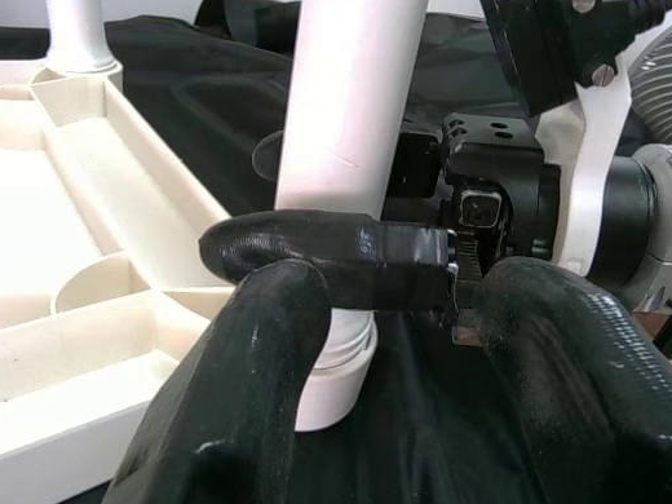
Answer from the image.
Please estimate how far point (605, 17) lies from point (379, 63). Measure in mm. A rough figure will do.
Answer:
Going straight from point (605, 17) to point (379, 63) covers 55 millimetres.
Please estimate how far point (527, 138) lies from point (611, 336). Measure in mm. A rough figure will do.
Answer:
Going straight from point (527, 138) to point (611, 336) covers 109 millimetres.
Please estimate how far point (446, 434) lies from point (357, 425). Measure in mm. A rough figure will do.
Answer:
Going straight from point (446, 434) to point (357, 425) covers 33 millimetres.
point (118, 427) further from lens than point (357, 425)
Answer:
no
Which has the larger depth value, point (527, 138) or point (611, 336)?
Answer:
Comparing point (611, 336) and point (527, 138), the more distant object is point (527, 138).
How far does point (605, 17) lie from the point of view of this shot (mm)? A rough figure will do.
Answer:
Point (605, 17) is at a depth of 120 millimetres.
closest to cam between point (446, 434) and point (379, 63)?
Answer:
Between point (446, 434) and point (379, 63), the one more in the foreground is point (379, 63).
